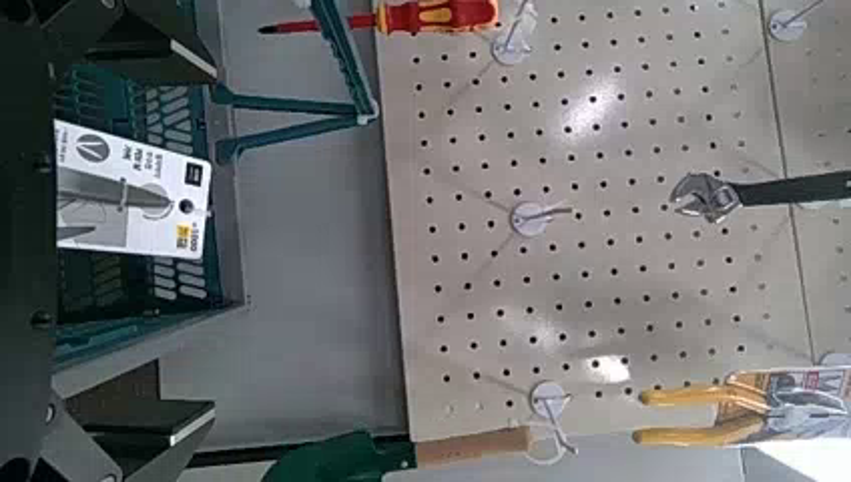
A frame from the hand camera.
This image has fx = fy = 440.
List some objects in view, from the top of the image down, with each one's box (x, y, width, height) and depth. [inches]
1. beige pegboard: [377, 0, 434, 440]; 16.8 in
2. beige pegboard: [765, 0, 86, 357]; 17.2 in
3. white pegboard hook: [492, 0, 44, 66]; 17.2 in
4. white pegboard hook: [769, 0, 56, 42]; 17.2 in
5. white packaged tool card: [54, 120, 157, 139]; 10.5 in
6. white pegboard hook: [510, 203, 64, 34]; 16.8 in
7. white pegboard hook: [530, 382, 48, 82]; 16.3 in

